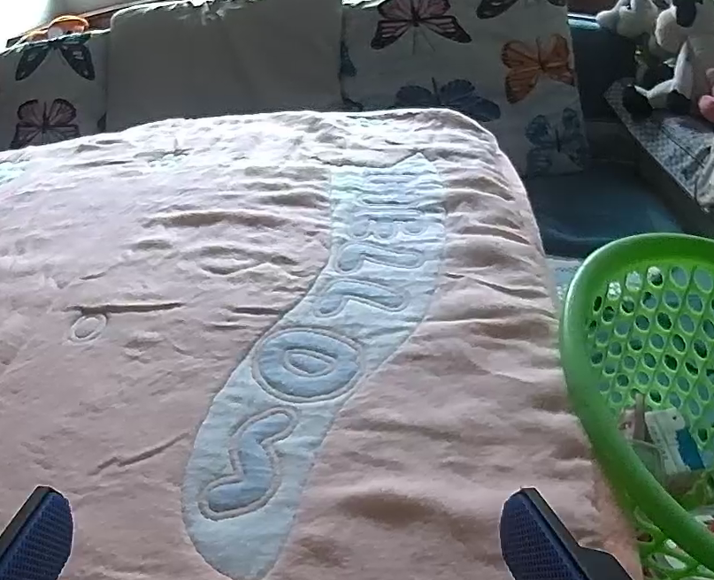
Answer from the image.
<question>How far off is the spot at (510, 178) from whoever took this picture?</question>
<answer>49.5 centimeters.</answer>
<question>How far off is the pink blanket located at (192, 336) from whoever took this picture?</question>
<answer>30.1 centimeters.</answer>
<question>How far off is the spot at (213, 70) from whoever took this picture?</question>
<answer>116.6 centimeters.</answer>
<question>How far off is the spot at (141, 428) from whoever took this picture?</question>
<answer>24.6 centimeters.</answer>
